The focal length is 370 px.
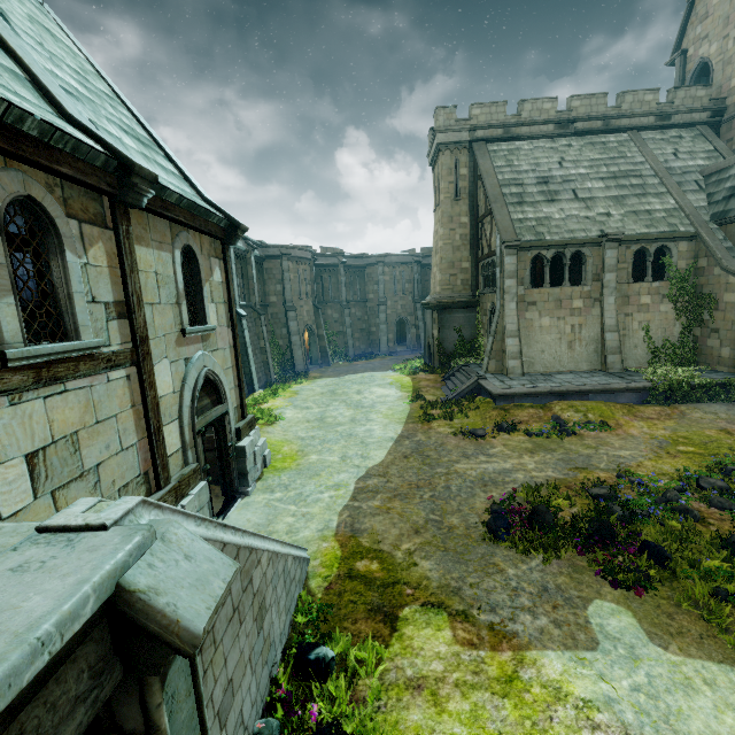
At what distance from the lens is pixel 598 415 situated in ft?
48.0

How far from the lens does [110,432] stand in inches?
232

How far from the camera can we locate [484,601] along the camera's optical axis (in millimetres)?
6391

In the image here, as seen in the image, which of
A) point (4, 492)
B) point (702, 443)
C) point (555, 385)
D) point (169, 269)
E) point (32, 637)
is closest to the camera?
point (32, 637)

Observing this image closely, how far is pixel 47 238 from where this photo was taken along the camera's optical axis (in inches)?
198

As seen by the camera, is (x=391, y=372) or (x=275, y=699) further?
(x=391, y=372)

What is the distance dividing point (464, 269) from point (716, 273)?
486 inches

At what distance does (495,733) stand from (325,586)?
3440 millimetres

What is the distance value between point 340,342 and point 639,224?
25.2 metres

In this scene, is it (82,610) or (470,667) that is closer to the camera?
(82,610)

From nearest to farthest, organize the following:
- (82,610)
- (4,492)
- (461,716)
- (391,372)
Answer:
(82,610) < (4,492) < (461,716) < (391,372)

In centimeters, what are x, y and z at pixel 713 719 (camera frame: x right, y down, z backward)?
(428, 436, -455)

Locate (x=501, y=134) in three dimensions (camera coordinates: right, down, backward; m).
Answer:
(8.31, -14.44, -22.81)

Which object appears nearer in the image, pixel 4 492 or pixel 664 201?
pixel 4 492

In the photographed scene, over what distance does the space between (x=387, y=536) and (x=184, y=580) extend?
661cm

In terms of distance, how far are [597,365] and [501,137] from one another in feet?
49.7

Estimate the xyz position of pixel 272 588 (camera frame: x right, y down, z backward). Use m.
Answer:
(-1.36, 3.17, -5.26)

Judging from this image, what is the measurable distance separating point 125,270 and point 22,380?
2.58 m

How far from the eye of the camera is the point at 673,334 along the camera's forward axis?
18.8 m

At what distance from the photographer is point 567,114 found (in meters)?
22.5

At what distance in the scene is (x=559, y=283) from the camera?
23969 millimetres

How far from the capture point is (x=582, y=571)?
6945mm

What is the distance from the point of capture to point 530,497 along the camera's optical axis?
366 inches
